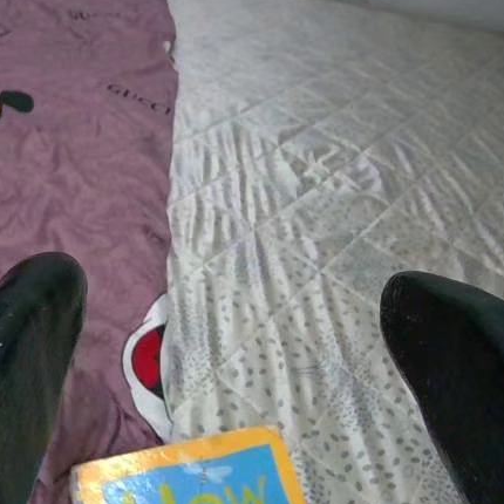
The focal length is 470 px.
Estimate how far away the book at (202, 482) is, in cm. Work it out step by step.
Actual size ≈ 16.7 cm
Opposite edges: (72, 482), (298, 482)
Size in the image = 298 - 72 = 226 px
Depth = focal length · actual size / size in the image = 470 · 16.7 / 226 = 34.7 cm
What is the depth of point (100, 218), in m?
0.486
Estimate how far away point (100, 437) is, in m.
0.336
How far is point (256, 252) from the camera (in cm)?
54.8
